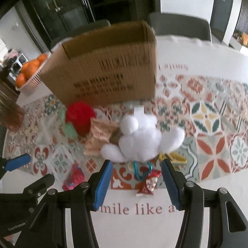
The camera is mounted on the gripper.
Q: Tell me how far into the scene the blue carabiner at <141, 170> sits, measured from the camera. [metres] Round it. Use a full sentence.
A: The z-distance from the camera to the blue carabiner at <141, 170> is 0.22 metres.
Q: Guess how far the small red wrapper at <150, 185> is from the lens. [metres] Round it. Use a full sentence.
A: In camera coordinates, the small red wrapper at <150, 185> has a depth of 0.19 metres.
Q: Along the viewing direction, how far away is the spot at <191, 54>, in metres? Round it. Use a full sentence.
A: Looking through the camera, the spot at <191, 54> is about 0.34 metres away.
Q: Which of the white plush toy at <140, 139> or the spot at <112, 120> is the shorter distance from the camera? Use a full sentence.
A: Checking the white plush toy at <140, 139> against the spot at <112, 120>, the one with less depth is the white plush toy at <140, 139>.
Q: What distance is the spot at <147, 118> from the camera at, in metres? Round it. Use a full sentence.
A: Looking through the camera, the spot at <147, 118> is about 0.21 metres away.
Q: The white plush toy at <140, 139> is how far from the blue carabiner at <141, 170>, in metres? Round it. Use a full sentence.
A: The distance of the blue carabiner at <141, 170> from the white plush toy at <140, 139> is about 0.07 metres.
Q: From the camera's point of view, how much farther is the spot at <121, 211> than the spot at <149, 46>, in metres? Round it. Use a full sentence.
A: The difference in camera distance, the spot at <121, 211> minus the spot at <149, 46>, is 0.05 metres.
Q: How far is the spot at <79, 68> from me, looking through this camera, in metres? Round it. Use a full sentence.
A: The distance from the camera to the spot at <79, 68> is 0.18 metres.
